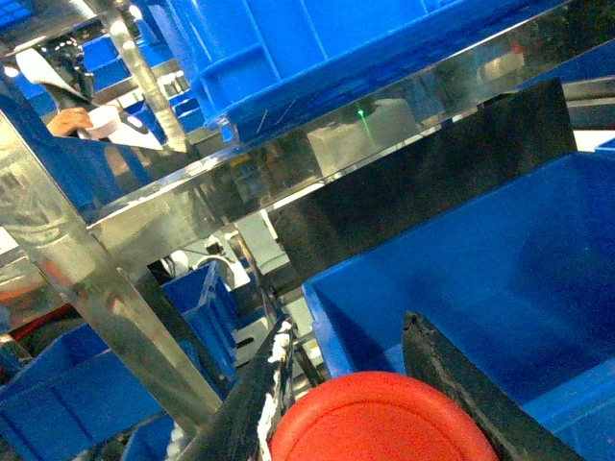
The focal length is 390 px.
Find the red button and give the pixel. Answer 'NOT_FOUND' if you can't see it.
(x=383, y=423)
